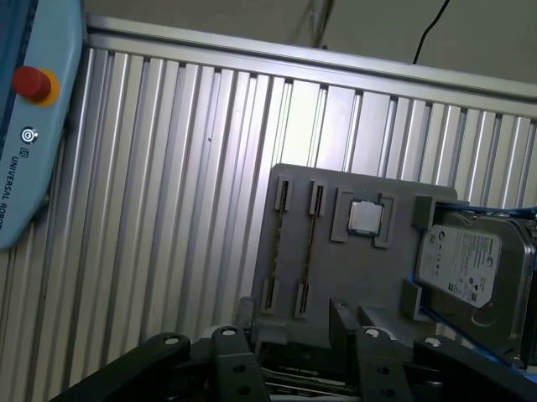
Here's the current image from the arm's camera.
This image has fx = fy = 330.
Query: Say how far the ram seen at (x=310, y=246) is from the light-blue pendant seen at (x=25, y=126). Answer in a sentence.
Result: The straight-line distance between the ram and the light-blue pendant is 32 cm.
Query: The hard drive vs the light-blue pendant, which is nearer the lens? Answer in a sentence.
Result: Between the hard drive and the light-blue pendant, the one that comes first in depth is the hard drive.
Query: How broad is the processor chip? Answer in a sentence.
Result: The estimated width of the processor chip is 3 cm.
